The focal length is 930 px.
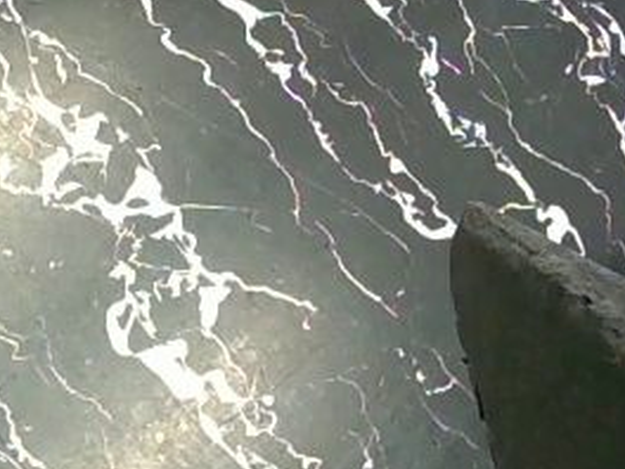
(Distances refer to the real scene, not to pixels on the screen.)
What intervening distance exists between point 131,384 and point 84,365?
0.020m

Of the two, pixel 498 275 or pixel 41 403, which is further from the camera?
pixel 41 403

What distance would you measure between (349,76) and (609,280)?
1.064ft

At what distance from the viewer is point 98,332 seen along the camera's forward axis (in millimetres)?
356

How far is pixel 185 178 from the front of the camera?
38.3 cm

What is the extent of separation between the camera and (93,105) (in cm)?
36.9

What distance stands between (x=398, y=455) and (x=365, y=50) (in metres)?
0.179

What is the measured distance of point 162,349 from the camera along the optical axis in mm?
367

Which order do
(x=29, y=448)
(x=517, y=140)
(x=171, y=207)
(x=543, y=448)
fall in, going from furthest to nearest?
(x=517, y=140) → (x=171, y=207) → (x=29, y=448) → (x=543, y=448)

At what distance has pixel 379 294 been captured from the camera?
0.418 m

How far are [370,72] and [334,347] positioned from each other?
0.127 metres

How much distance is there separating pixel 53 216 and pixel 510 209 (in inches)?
8.66

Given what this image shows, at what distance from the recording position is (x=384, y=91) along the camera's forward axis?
0.438m

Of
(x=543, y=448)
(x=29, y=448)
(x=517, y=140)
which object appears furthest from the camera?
(x=517, y=140)

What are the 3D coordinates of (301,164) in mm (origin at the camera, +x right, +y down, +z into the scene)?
(-5, -31, 410)

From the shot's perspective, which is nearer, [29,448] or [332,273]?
[29,448]

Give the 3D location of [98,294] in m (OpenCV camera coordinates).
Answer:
(-0.083, 0.023, 0.358)

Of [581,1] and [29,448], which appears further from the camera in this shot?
[581,1]

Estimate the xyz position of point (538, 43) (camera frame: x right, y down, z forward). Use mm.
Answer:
(115, -99, 488)

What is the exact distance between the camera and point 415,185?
1.433ft

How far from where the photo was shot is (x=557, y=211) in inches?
18.63

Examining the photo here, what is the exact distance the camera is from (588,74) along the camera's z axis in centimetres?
50.0
